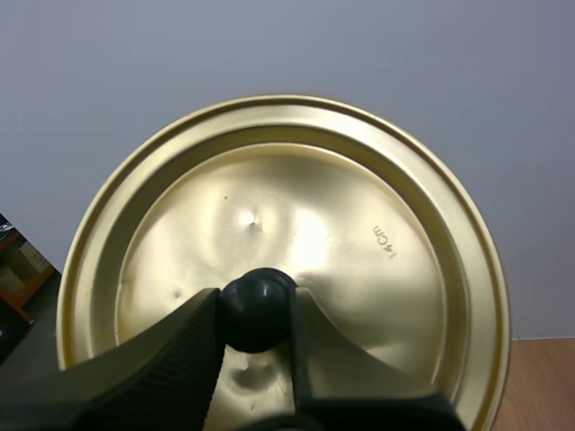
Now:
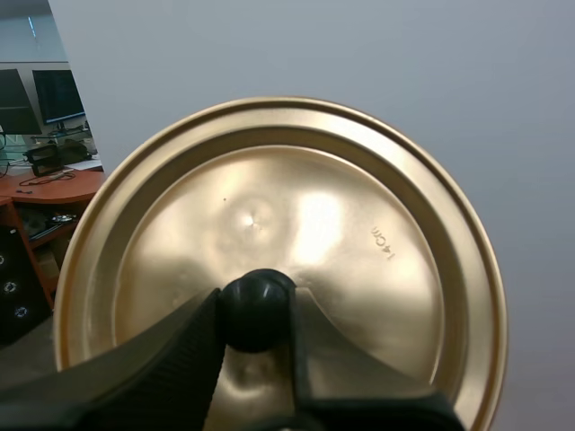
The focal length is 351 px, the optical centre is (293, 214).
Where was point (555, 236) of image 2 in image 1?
[526, 78]
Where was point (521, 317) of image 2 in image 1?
[500, 193]
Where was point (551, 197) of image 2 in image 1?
[514, 24]
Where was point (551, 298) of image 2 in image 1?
[531, 161]
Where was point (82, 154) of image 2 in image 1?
out of view
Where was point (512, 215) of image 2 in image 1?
[468, 66]
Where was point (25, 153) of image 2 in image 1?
out of view
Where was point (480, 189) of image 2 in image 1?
[420, 39]
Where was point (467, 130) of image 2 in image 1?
out of view
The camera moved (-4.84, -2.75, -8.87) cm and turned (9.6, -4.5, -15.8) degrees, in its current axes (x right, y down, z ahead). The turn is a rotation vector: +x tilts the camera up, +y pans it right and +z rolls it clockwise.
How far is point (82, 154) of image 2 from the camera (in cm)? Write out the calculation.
Same point in image 1: out of view, so can't triangulate
Depth by eye ≈ 238.7 cm
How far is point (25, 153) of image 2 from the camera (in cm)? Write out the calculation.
Same point in image 1: out of view, so can't triangulate
Depth by eye ≈ 211.1 cm
